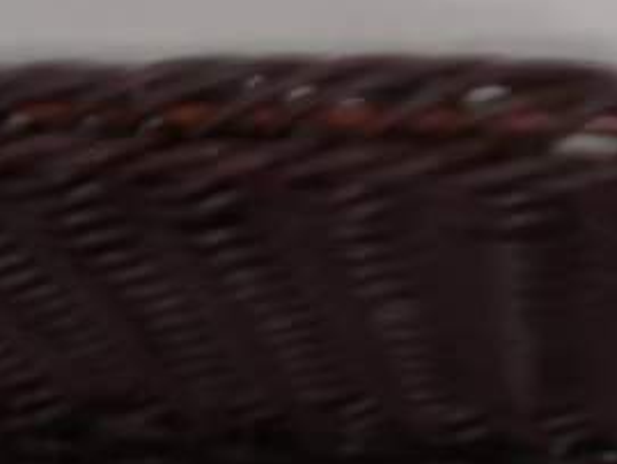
the depth at the surface at 136,24 (m)?
Answer:
approximately 0.318 m
Could you tell me how far apart the surface at 274,435 and the surface at 104,21 really are (m)?
Answer:
approximately 0.101 m
How far is the surface at 17,460 located from the surface at 574,31 (m)?
Answer:
approximately 0.158 m
What's the range from the camera to the surface at 574,31 (m)?
Answer:
approximately 0.292 m
